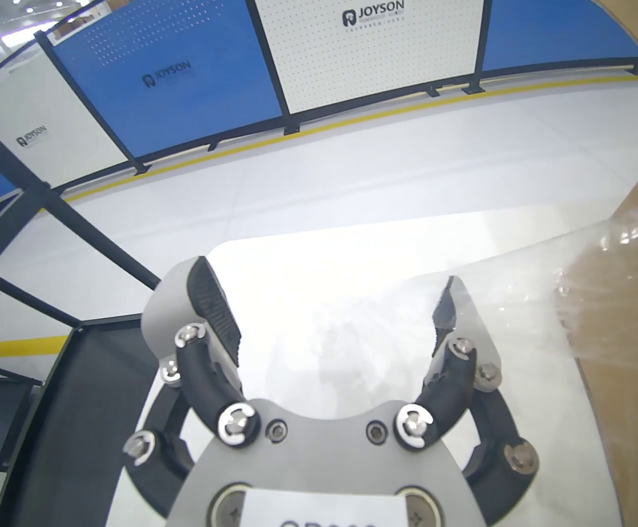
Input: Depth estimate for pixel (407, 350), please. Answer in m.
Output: 0.203
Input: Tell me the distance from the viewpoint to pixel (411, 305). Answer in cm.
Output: 22.6
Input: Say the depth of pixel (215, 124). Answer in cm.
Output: 193.7
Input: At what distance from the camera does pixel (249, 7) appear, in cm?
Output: 138.3
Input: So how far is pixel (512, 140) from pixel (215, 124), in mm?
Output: 2105
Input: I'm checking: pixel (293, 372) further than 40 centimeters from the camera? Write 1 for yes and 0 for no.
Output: 0
